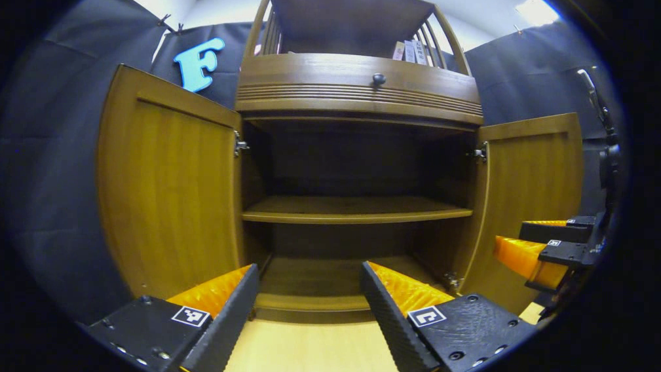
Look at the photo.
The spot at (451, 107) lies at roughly 37.3 cm from the camera.
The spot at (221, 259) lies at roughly 33.1 cm from the camera.
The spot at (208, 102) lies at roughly 25.1 cm from the camera.
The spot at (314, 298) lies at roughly 49.1 cm from the camera.
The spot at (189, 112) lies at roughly 21.3 cm from the camera.
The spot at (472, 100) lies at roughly 37.4 cm from the camera.
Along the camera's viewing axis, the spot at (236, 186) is 38.1 cm out.
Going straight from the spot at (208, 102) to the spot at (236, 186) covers 19.4 cm.
